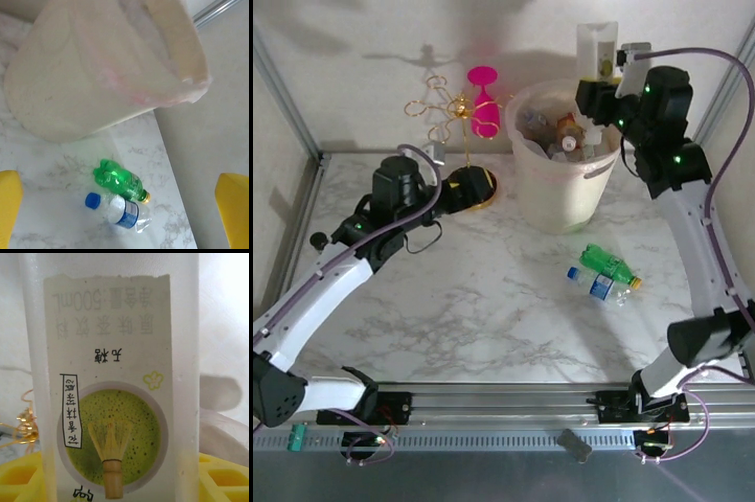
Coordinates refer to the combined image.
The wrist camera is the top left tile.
**Question:** Which way should you move, and how far in each direction, so you point directly at the blue-capped bottle at pixel (117, 210)? In cm, please. Tell me briefly.
**Answer:** 0cm to the left and 31cm down in the tool frame.

**Question:** What depth does the camera see the green bottle at pixel (119, 178) at? In cm, please. Answer in a sentence.
**Answer:** The depth is 47cm.

